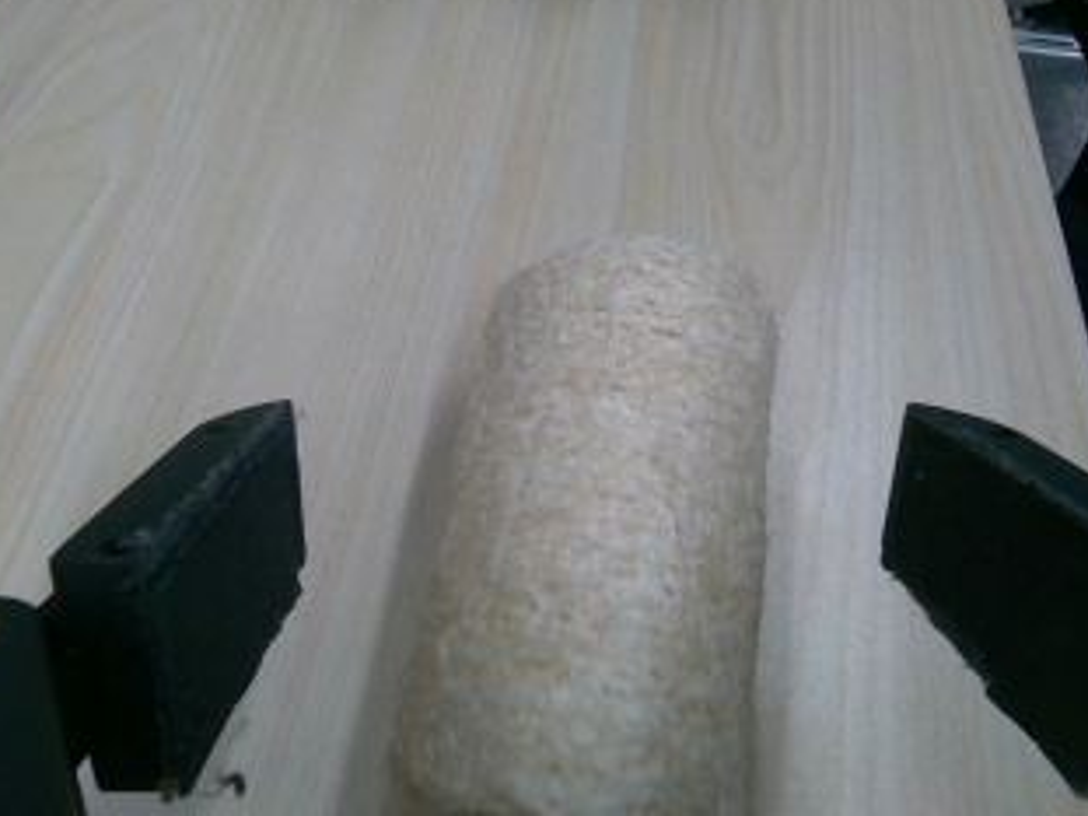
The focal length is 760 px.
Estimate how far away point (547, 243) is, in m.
0.177
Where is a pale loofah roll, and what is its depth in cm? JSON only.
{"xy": [575, 712], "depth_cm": 8.4}
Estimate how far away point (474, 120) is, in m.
0.195
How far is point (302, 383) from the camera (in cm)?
15.8
